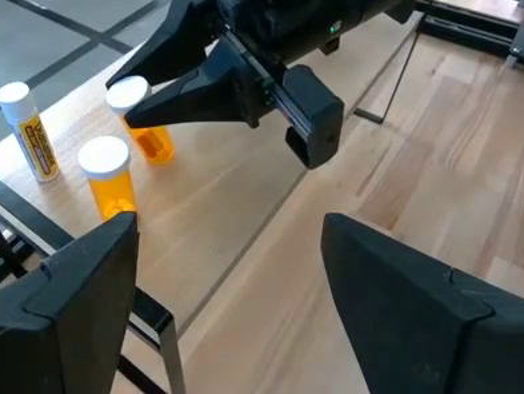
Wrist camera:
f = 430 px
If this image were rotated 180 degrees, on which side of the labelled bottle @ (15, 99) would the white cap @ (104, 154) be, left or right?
left
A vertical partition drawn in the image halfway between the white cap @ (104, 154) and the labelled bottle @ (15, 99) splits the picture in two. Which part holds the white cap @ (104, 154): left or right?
right
